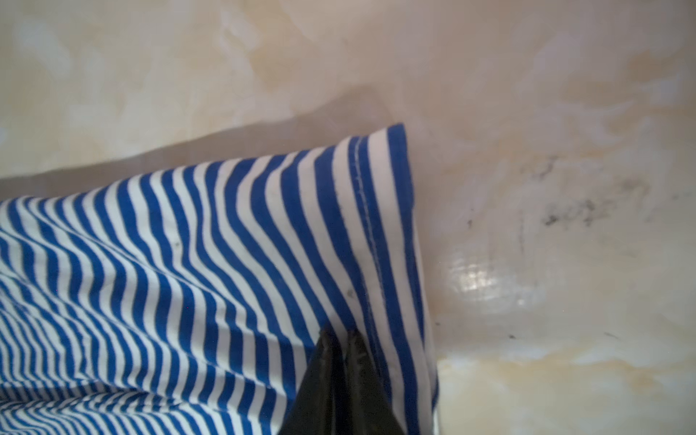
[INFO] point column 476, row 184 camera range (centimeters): 8
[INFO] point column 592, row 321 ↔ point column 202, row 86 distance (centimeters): 15
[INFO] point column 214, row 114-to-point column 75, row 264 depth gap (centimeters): 2
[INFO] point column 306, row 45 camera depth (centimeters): 8
